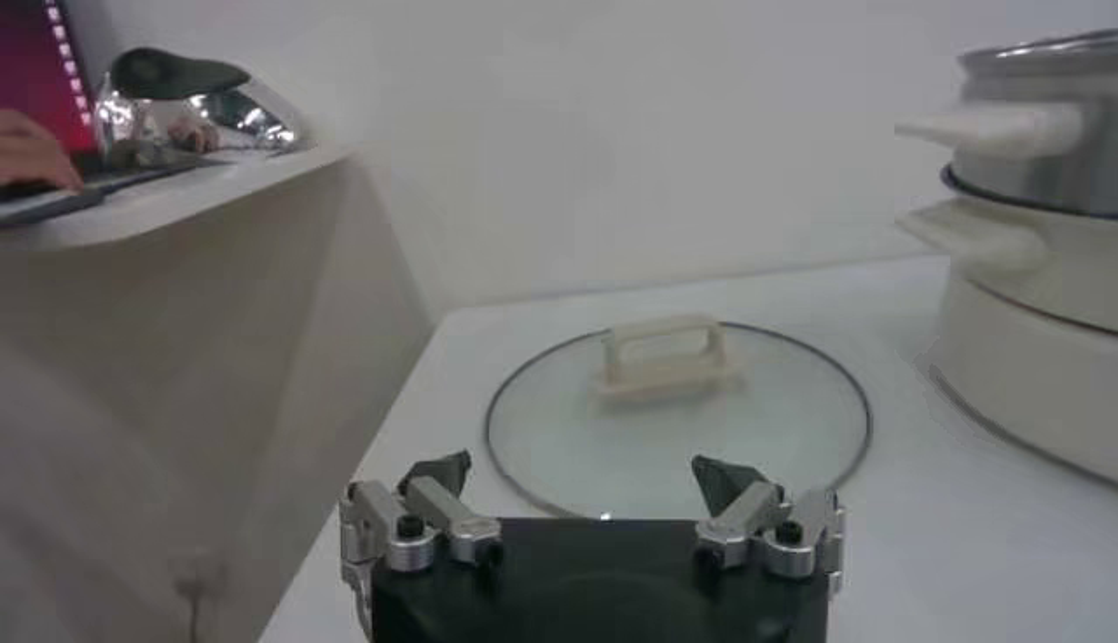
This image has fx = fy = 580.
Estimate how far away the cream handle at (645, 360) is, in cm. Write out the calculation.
Actual size: about 9.2 cm
Opposite edges: (602, 368), (725, 348)
Size in pixels = sqrt((725 - 602)^2 + (368 - 348)^2) = 125 px
Depth = focal length * actual size / size in pixels = 580 * 9.2 / 125 = 42.7 cm
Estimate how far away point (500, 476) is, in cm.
38.3
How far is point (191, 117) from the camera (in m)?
0.535
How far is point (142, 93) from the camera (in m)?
0.531
